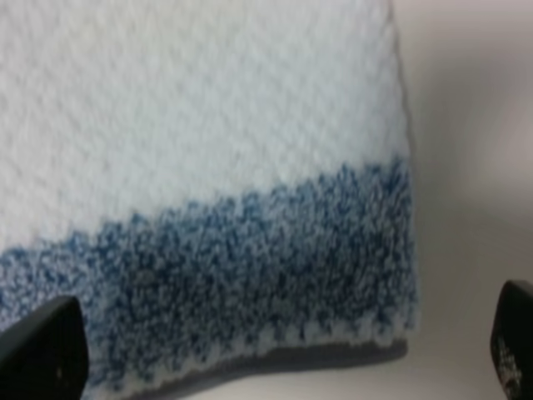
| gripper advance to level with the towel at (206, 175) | 1.7 inches |
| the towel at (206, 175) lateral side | left |
